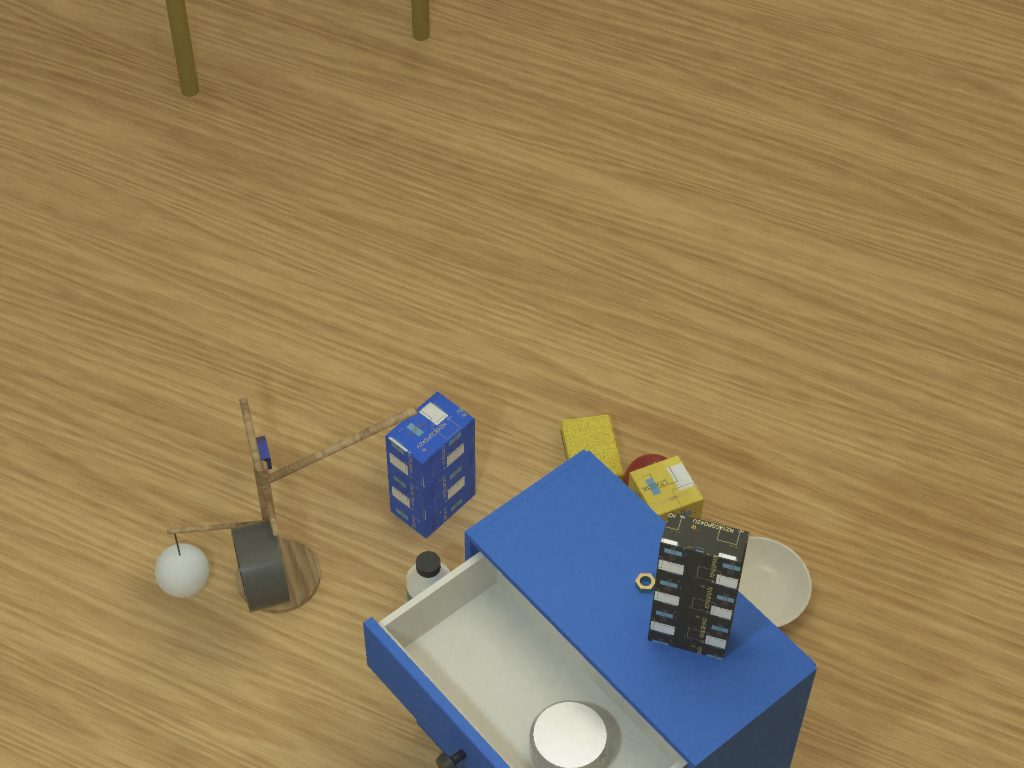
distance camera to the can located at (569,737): 2.00 metres
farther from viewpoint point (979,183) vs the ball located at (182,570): Point (979,183)
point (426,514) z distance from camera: 2.42 metres
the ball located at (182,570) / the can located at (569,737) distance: 0.58 metres
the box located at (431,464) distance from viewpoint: 2.35 metres
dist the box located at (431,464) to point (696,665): 0.51 metres
